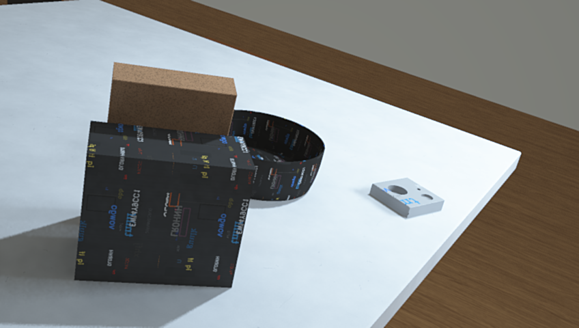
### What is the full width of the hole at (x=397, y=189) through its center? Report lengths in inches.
0.9 in

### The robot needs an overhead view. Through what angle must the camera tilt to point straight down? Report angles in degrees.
67 deg

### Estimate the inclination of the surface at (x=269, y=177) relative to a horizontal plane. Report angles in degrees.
86 deg

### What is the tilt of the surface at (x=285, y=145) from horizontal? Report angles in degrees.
81 deg

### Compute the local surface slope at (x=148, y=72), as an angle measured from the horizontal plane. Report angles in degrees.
11 deg

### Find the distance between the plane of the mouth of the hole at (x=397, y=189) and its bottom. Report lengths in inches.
0.3 in

